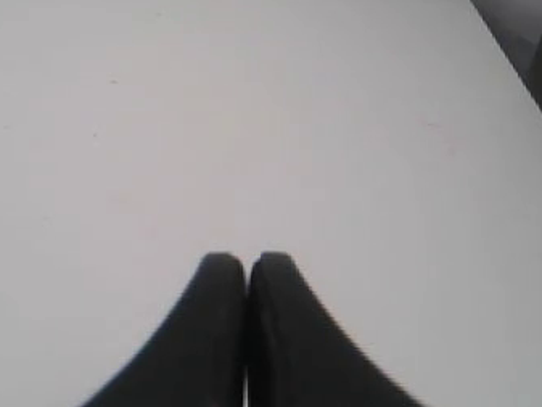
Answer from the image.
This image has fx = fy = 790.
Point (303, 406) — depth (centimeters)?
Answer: 7.6 cm
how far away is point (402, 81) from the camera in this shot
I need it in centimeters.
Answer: 57.7 cm
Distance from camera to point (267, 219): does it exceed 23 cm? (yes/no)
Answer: yes
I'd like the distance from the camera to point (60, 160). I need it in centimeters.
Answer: 43.8 cm
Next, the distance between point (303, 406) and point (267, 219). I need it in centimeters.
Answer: 34.9 cm
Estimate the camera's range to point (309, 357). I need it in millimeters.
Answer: 86 mm
